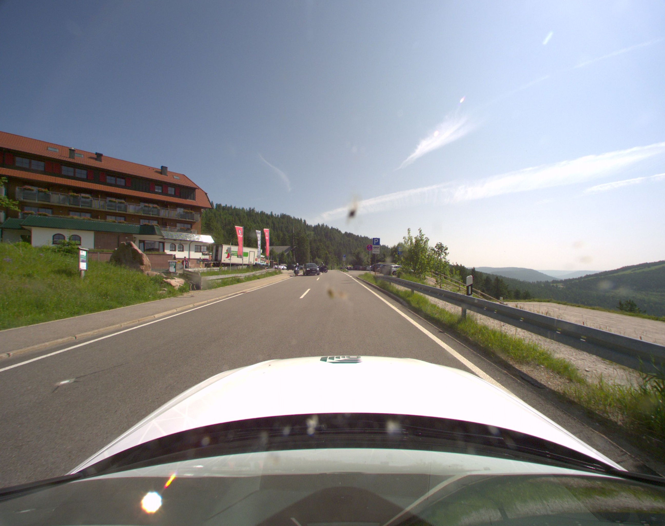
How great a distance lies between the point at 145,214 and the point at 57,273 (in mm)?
34289

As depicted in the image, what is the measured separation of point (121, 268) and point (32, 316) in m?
10.7

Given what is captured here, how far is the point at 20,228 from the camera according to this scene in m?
28.9

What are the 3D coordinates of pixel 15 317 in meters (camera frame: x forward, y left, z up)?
(6.25, 8.09, -1.38)

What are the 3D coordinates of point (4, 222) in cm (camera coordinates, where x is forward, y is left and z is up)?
(2886, 3855, 442)

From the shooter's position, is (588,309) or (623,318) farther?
(588,309)

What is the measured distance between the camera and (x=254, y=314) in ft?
24.8

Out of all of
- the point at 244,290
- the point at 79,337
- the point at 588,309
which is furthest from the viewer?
the point at 588,309

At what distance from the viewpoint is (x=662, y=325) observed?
38021mm

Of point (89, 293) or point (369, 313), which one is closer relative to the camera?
point (369, 313)

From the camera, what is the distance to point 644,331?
1356 inches

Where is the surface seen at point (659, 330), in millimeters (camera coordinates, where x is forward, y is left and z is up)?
(35189, -45621, -9610)

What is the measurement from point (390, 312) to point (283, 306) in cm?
373

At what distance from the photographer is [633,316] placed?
44.8 metres

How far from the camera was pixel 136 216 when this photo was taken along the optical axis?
127ft

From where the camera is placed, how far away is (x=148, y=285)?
36.0ft

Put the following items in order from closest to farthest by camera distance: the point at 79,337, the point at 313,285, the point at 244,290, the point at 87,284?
1. the point at 79,337
2. the point at 87,284
3. the point at 244,290
4. the point at 313,285

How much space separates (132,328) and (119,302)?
3.77m

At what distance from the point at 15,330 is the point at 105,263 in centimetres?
1055

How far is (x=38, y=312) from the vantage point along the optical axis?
6.80m

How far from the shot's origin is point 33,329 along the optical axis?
571 cm

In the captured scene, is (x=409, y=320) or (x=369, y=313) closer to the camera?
(x=409, y=320)

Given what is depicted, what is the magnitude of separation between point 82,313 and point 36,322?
1.12 metres
